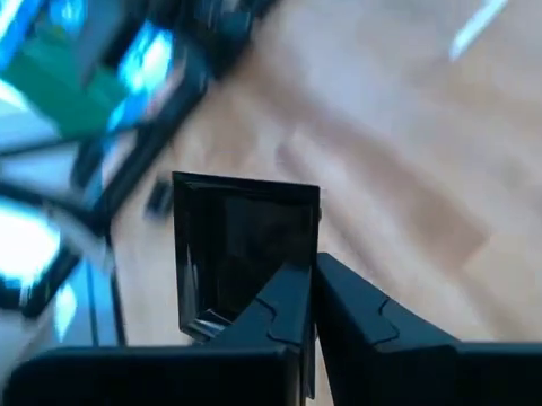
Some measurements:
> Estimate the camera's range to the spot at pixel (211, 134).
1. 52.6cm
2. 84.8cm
1.
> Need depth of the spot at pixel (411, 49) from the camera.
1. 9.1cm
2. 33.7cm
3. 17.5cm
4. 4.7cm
2.
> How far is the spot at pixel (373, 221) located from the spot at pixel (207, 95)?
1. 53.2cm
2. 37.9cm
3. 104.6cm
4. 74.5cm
2.
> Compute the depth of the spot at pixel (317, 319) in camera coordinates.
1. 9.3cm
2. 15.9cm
1.
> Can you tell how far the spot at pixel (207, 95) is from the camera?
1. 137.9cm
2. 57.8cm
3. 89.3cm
2.
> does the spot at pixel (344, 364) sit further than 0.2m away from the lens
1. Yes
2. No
2.
